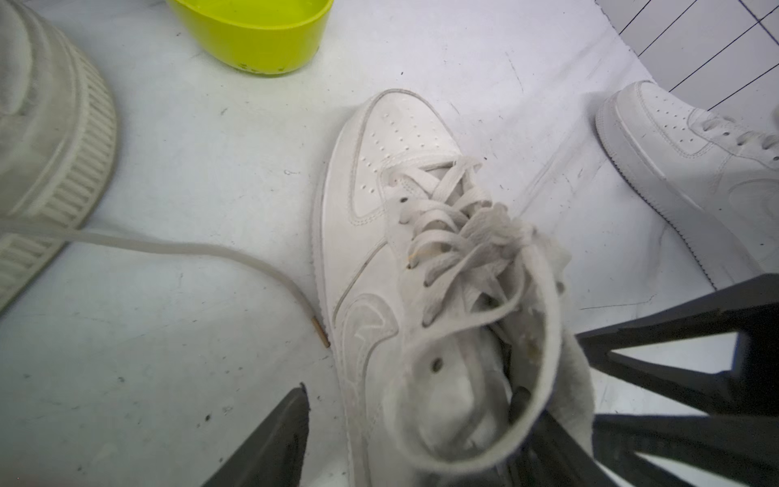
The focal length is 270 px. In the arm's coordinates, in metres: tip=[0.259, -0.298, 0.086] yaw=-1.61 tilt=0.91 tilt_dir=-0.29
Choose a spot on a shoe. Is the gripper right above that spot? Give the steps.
Shoe: at (702, 166)
Where the gripper would land: (363, 386)
Gap right in the image ≈ 0.299 m
Gap up in the image ≈ 0.173 m
Image right, in the arm's axes = (cos(yaw), sin(yaw)) = (cos(-1.61), sin(-1.61)) = (-0.039, -0.999)
Image up, in the arm's axes = (-sin(yaw), cos(yaw)) = (0.999, -0.039)
Move = gap right · image right + gap up · image up = 0.299 · (-0.039, -0.999) + 0.173 · (0.999, -0.039) = (0.161, -0.305) m
New position = tip + move = (0.259, -0.298) + (0.161, -0.305) = (0.420, -0.603) m
Length of the move = √(0.161² + (-0.305)²) = 0.345 m
Lined up (within 0.02 m)? 0.345 ≥ 0.02, so no
